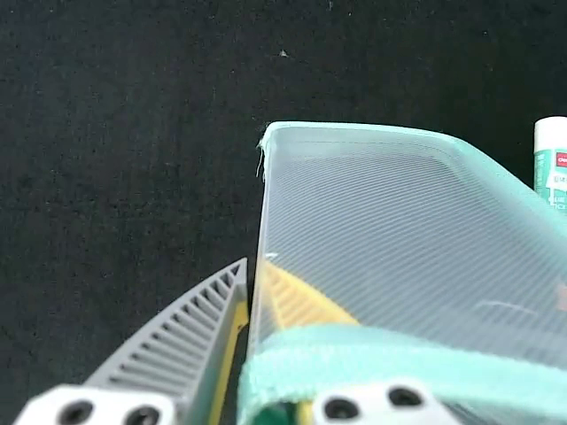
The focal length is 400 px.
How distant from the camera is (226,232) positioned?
230 millimetres

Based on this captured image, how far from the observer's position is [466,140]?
0.758 ft

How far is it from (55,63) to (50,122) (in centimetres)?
3.4

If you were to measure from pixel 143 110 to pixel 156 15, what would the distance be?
5.5 cm

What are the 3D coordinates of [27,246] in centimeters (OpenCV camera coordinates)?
(-14.1, 2.2, 23.1)

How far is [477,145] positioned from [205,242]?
0.165 meters

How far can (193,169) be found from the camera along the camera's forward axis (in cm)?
23.1

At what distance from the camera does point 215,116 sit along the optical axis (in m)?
0.232

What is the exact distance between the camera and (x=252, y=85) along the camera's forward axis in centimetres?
23.2

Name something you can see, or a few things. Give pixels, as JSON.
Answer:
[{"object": "glue stick", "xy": [551, 159]}, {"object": "mesh", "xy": [399, 230]}]

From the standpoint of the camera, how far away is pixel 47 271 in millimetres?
230

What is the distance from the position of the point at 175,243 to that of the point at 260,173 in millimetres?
63

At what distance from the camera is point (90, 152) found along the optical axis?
23.1 centimetres

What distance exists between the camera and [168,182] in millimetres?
231

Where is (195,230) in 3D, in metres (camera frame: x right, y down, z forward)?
(-0.045, 0.013, 0.230)
